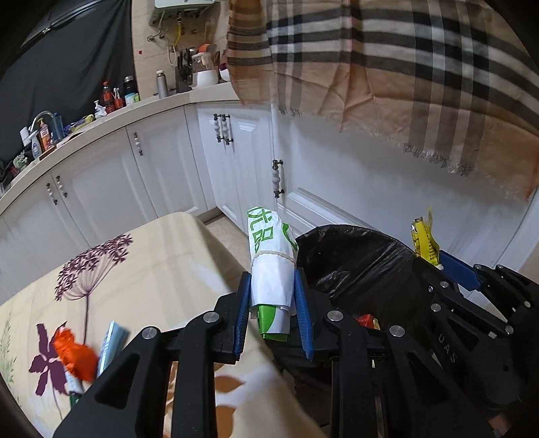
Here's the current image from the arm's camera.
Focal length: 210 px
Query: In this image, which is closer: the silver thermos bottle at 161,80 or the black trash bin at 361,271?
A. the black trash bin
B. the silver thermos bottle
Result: A.
